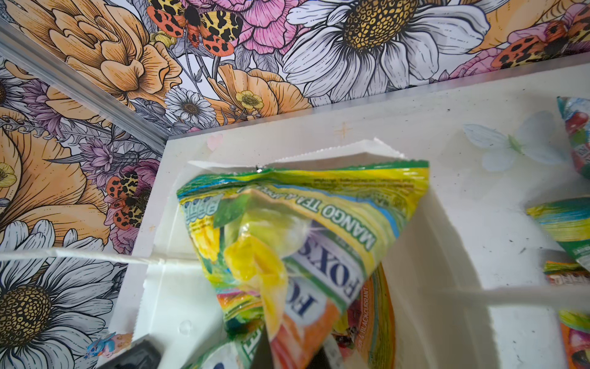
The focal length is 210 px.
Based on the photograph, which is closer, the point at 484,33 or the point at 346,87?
the point at 484,33

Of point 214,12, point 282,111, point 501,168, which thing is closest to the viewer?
point 501,168

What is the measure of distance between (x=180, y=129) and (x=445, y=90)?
2.164 feet

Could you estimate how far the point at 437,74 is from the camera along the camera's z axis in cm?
37.8

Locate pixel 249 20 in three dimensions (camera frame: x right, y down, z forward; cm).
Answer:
(-6.3, -25.9, 32.7)

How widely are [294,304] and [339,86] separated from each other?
440 mm

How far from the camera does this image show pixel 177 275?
141mm

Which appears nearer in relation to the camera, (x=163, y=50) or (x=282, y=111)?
(x=163, y=50)

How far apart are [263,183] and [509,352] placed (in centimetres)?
34.7

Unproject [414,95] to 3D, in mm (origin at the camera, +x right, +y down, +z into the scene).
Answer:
(233, -174, 382)

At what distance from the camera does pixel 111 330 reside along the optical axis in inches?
18.46

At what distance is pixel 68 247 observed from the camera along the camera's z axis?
1.521 ft

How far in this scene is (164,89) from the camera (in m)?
0.481

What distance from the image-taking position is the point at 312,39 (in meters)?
0.343

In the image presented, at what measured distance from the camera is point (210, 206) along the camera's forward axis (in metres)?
0.105

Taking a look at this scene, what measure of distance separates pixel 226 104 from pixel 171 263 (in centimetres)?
45.2

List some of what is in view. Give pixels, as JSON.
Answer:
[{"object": "orange packet", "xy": [376, 306]}]

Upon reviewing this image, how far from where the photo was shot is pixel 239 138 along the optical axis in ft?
1.688
